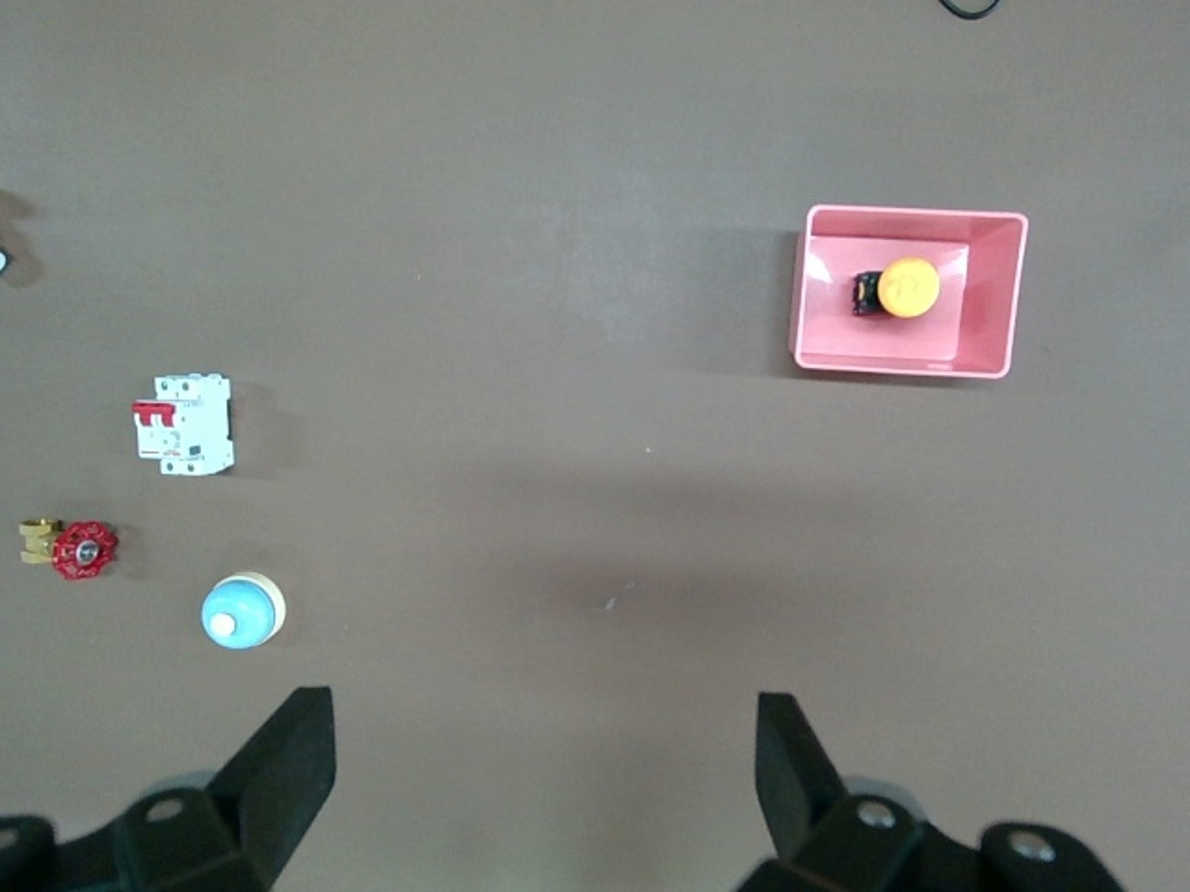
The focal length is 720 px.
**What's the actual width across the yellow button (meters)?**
0.040 m

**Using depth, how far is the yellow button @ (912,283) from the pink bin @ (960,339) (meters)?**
0.106 m

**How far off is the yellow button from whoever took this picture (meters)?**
0.471 m

